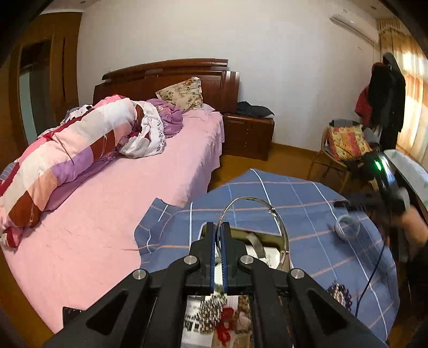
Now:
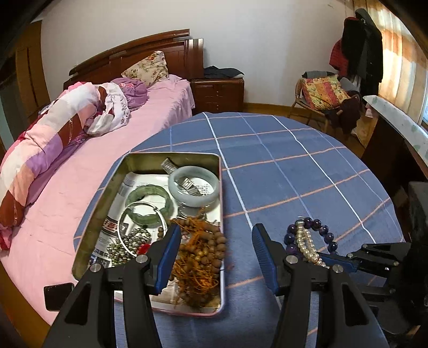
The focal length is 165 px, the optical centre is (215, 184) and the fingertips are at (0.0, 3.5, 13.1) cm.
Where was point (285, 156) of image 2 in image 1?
[324, 230]
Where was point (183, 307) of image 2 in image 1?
out of view
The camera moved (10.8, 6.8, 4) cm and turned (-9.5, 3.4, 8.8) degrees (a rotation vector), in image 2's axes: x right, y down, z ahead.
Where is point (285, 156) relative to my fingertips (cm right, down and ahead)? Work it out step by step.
In image 1: (324, 230)
Lens distortion: too large to triangulate
Estimated depth ≈ 29.4 cm
Right of the camera ≈ 13.3 cm
Down from the camera ≈ -5.4 cm
From the fingertips = (right, down, depth) − fingertips = (13.3, -5.4, 29.4) − (0.0, 3.5, 13.1) = (13.3, -8.9, 16.3) cm
Between the fingers? no
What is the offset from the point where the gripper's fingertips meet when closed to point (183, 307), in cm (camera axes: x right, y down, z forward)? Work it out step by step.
In image 1: out of view, so can't triangulate
Estimated depth ≈ 12.6 cm
Right of the camera ≈ -3.1 cm
Down from the camera ≈ 11.9 cm
From the fingertips = (right, down, depth) − fingertips = (-3.1, 11.9, 12.6) − (0.0, 3.5, 13.1) = (-3.1, 8.4, -0.5) cm
Between the fingers? no
